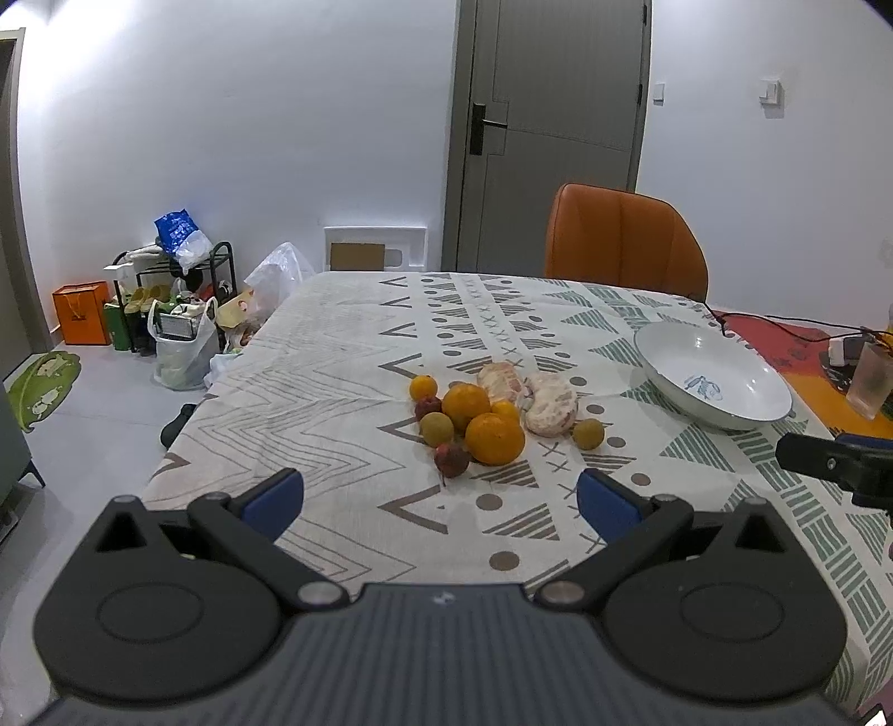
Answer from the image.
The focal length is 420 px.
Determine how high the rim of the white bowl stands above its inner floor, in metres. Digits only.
0.033
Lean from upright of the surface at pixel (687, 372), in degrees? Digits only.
86
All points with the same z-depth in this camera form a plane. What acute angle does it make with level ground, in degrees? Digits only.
59
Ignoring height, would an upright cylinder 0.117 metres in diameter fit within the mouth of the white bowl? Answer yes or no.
Yes
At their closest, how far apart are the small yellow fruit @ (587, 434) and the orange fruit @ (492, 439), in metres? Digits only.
0.051
